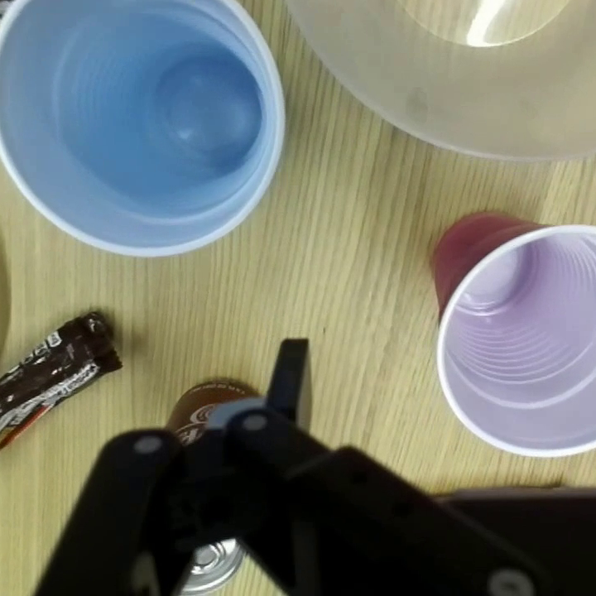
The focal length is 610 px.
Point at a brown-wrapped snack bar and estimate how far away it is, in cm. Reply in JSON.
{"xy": [73, 358], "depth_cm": 32.4}
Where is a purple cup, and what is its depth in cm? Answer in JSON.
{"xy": [555, 292], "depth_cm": 32.0}
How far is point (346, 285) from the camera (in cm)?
34.0
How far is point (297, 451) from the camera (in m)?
0.105
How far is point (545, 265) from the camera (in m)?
0.328
